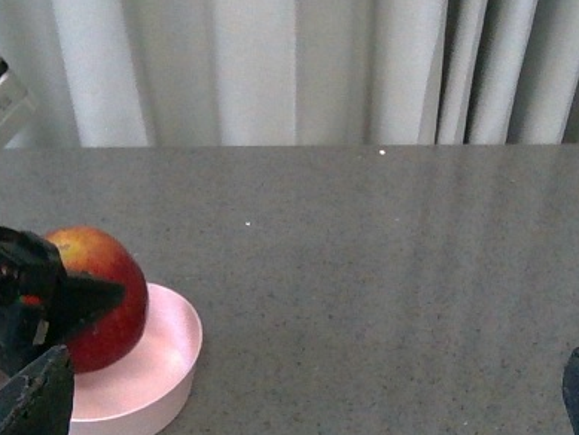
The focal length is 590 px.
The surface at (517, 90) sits sixty-eight centimetres from the camera.
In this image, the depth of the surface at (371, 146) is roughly seventy-two centimetres.
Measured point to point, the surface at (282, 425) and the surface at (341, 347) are eight centimetres apart.
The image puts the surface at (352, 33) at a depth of sixty-five centimetres.
